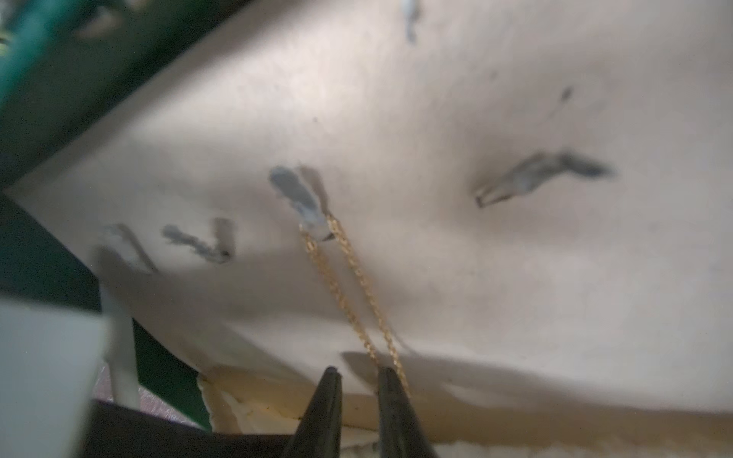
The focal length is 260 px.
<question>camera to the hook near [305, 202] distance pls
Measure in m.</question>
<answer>0.074</answer>
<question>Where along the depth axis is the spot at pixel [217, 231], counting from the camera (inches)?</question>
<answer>3.5</answer>
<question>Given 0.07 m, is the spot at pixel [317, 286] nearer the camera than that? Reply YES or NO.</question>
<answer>NO</answer>
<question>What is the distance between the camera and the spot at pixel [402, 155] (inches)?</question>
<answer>2.4</answer>
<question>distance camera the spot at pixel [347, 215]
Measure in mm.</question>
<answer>75</answer>
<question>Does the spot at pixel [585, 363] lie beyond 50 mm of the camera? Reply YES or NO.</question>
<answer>YES</answer>
